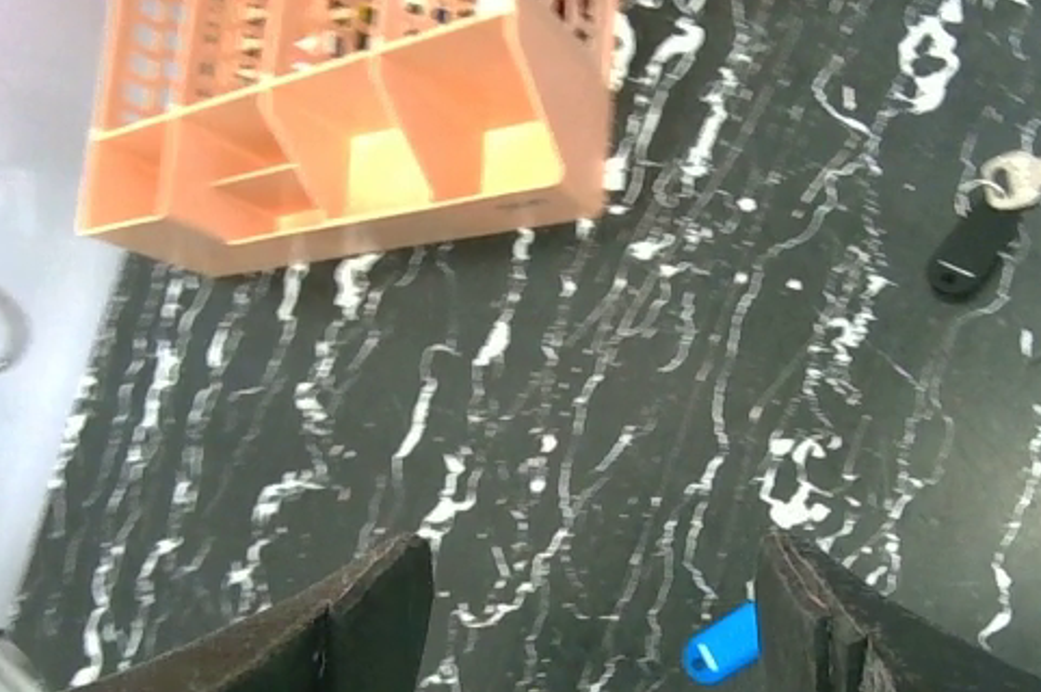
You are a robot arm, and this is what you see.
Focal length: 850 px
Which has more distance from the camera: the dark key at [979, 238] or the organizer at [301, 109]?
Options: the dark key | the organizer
the organizer
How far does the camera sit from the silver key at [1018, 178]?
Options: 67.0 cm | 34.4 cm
34.4 cm
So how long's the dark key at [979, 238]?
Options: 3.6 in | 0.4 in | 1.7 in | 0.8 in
1.7 in
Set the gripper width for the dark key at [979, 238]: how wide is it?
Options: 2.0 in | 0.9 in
0.9 in
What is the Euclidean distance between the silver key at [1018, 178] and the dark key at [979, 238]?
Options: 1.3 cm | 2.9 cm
2.9 cm
